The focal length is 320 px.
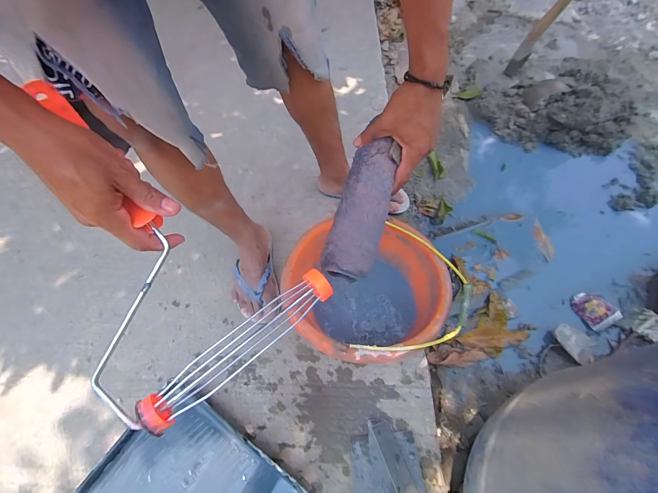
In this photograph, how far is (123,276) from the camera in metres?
0.814

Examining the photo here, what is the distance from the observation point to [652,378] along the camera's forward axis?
282 mm

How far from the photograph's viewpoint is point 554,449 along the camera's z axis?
340mm

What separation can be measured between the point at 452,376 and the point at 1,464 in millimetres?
938

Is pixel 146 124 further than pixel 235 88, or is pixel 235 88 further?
pixel 235 88

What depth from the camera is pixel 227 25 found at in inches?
19.29

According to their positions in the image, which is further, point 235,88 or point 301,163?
point 235,88

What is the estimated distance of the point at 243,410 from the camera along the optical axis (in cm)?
64.9

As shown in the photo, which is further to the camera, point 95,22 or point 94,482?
point 94,482

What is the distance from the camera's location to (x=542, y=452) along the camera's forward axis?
356 millimetres

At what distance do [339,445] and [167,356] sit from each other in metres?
0.410

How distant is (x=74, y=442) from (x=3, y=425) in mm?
168

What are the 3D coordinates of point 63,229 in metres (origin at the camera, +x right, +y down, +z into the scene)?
(-0.751, -0.049, 0.912)

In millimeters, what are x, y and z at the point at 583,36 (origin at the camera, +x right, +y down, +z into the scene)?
(1147, -948, 1454)

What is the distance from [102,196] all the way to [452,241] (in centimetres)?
89.5

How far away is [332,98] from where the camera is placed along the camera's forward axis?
0.693 meters

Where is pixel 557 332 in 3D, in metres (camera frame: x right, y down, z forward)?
(0.559, 0.210, 0.790)

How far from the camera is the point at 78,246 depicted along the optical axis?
0.869 m

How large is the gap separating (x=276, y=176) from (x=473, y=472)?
831mm

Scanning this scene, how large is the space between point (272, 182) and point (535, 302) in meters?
0.797

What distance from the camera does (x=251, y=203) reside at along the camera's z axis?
925mm

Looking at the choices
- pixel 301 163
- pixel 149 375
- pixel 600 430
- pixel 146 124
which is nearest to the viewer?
pixel 600 430

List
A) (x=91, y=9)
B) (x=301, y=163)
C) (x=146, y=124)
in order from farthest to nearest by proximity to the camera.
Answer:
(x=301, y=163)
(x=146, y=124)
(x=91, y=9)
